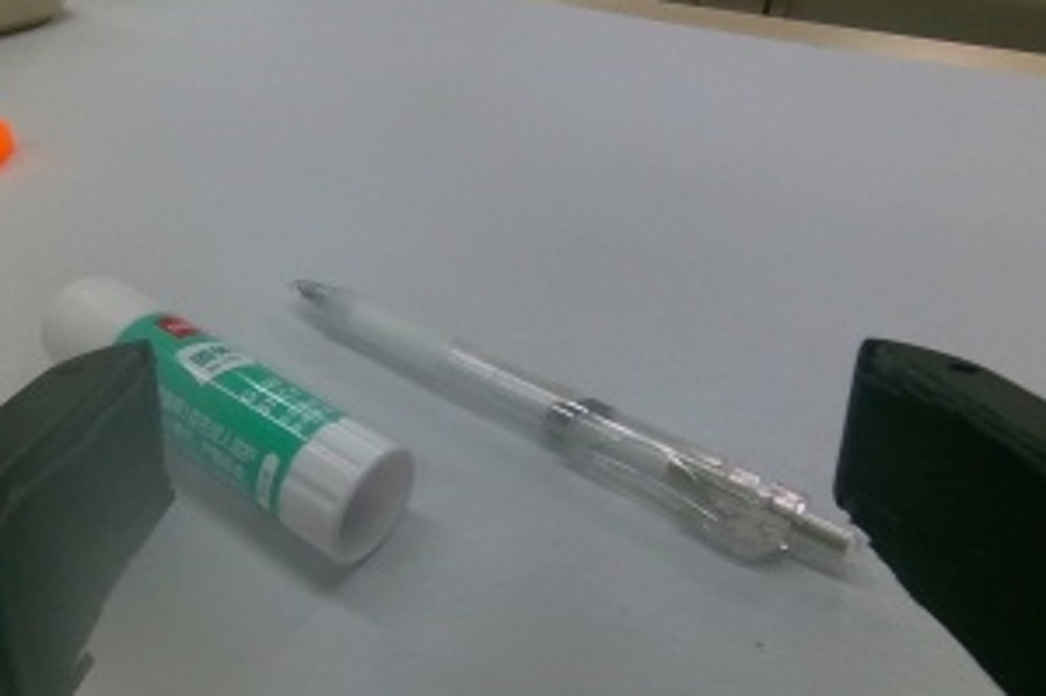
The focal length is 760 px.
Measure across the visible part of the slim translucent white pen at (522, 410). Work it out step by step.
Actual span ≈ 14.0 cm
Opposite edges: (309, 312), (849, 562)
Span in the image = √((849 − 309)² + (562 − 312)²) = 595 px
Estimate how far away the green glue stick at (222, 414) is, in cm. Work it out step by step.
Actual span ≈ 2.3 cm
Opposite edges: (195, 460), (254, 361)
Span in the image = √((254 − 195)² + (460 − 361)²) = 115 px
Distance from the camera = focal length × actual span ÷ span in the image = 760 × 2.3 ÷ 115 = 15.2 cm
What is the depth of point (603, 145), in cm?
28.6
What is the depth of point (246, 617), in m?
0.142
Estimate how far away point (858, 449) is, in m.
0.089
